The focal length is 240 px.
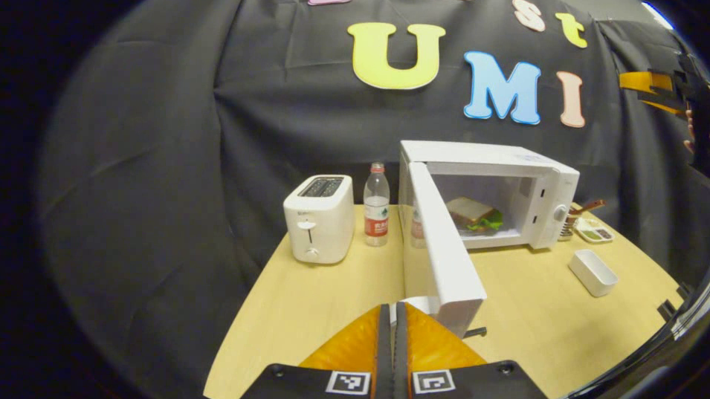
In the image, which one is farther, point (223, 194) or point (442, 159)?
point (223, 194)

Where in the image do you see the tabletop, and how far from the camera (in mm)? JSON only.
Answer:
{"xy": [317, 299], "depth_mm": 438}

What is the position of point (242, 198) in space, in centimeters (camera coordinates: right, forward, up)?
(-45.2, 87.7, 0.7)

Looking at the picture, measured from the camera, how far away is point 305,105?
2.397 feet

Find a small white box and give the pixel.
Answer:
[592,272]

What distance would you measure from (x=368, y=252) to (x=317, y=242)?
154 mm

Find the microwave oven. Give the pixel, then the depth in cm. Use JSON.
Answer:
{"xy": [503, 188], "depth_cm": 64.1}

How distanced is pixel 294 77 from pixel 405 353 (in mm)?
854

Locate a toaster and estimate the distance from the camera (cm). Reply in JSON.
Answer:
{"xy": [318, 218], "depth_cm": 48.8}

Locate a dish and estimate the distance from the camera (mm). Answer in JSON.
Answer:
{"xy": [593, 230], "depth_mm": 523}

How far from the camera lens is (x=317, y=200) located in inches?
20.09

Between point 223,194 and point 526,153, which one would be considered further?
point 223,194

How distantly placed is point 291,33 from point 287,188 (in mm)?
669

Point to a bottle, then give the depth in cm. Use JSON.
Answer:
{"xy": [376, 204], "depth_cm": 58.2}

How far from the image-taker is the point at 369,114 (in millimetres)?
743

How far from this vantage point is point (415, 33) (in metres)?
0.636

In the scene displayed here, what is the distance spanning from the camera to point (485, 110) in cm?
73.4

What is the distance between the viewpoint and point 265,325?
36.0 cm

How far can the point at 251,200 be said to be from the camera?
34.60 inches

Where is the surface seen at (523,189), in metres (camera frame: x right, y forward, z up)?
(0.452, 0.524, 0.030)

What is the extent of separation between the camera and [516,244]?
0.560 meters

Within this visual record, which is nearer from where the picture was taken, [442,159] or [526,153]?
[442,159]

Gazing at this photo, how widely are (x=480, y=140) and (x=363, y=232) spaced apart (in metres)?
0.585
